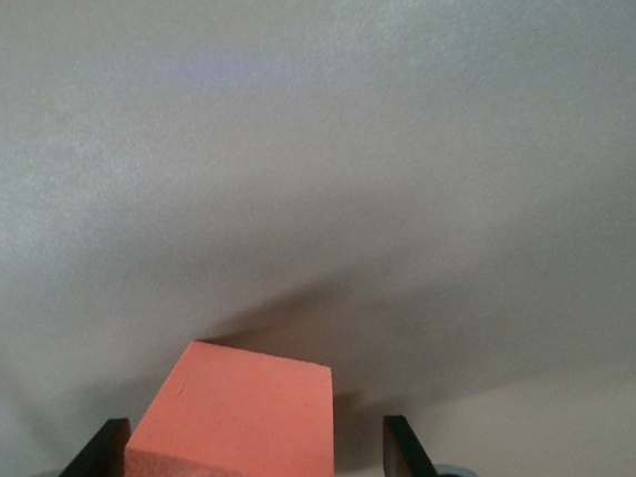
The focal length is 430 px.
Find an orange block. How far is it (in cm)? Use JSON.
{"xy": [229, 452], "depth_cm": 11.9}
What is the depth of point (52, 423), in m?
0.196
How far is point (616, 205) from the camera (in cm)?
14.1
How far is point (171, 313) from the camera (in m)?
0.170
